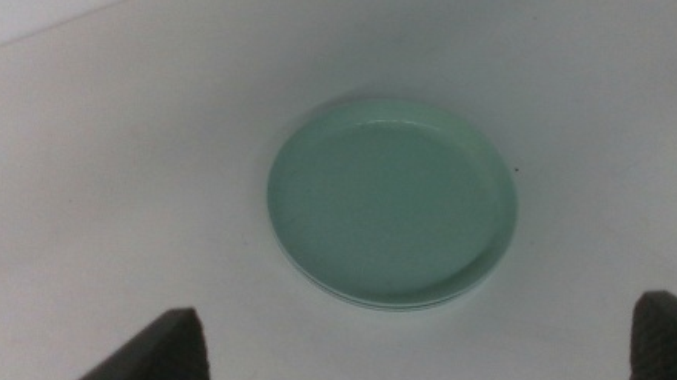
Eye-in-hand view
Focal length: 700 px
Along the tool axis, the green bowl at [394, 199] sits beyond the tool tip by 16.1 inches.
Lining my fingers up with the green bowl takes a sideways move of 0.3 inches to the left.
